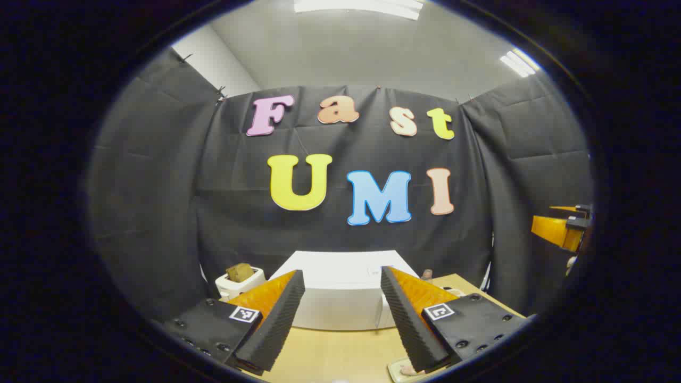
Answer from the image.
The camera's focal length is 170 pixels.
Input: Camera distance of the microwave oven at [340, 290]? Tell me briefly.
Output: Roughly 0.396 m.
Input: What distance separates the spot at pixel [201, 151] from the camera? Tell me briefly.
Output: 0.763 m from the camera.
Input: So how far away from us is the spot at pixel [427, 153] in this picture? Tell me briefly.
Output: Around 0.964 m.
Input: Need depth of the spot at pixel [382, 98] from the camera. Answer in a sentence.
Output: It's 0.996 m away.
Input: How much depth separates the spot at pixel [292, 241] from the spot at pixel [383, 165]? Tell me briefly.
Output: Around 0.123 m, I think.
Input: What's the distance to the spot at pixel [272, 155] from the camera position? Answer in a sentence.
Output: It's about 0.889 m away.
